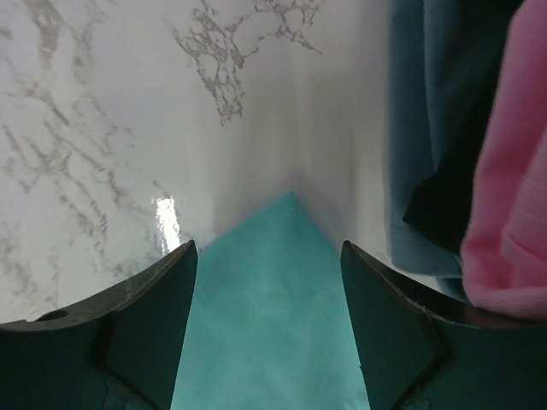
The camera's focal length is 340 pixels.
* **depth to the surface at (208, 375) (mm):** 194
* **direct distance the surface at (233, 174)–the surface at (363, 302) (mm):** 88
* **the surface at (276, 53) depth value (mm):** 155
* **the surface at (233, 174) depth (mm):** 168
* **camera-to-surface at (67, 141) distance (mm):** 165
